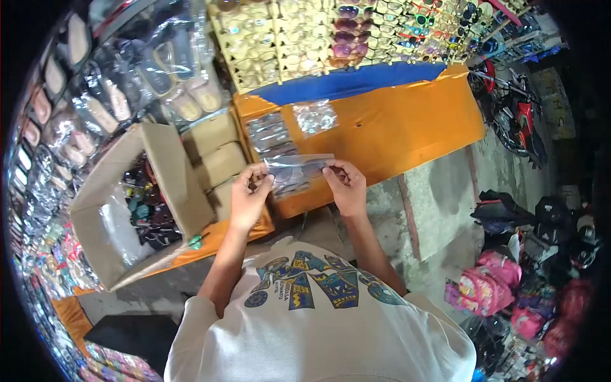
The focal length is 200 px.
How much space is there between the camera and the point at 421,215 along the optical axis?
4.767ft

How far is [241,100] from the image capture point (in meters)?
0.627

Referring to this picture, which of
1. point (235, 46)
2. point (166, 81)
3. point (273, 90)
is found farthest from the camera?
point (273, 90)

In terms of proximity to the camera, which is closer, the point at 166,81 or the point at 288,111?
the point at 166,81

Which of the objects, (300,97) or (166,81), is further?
(300,97)

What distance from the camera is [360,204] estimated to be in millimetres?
392

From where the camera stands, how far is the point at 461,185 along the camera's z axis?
145.5cm

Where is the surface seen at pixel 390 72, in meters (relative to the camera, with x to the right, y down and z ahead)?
(0.378, -0.572, 0.716)

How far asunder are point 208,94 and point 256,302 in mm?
585

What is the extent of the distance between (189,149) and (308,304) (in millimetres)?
657

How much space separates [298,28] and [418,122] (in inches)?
26.95

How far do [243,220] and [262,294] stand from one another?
0.517 feet

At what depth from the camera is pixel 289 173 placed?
0.427m

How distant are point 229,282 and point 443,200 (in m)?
1.781

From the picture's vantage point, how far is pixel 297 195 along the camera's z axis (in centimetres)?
73.7

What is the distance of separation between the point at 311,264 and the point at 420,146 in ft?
2.528

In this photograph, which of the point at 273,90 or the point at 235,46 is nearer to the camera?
the point at 235,46

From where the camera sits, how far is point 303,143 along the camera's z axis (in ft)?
2.365

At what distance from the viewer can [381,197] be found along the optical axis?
4.981 feet

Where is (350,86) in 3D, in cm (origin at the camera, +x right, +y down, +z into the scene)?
(17.9, -46.5, 72.6)

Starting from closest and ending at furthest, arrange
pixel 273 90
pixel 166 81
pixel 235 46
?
pixel 166 81 < pixel 235 46 < pixel 273 90

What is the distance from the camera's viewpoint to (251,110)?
0.643m

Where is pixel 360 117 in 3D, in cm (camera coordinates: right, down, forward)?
(22.2, -33.6, 76.5)
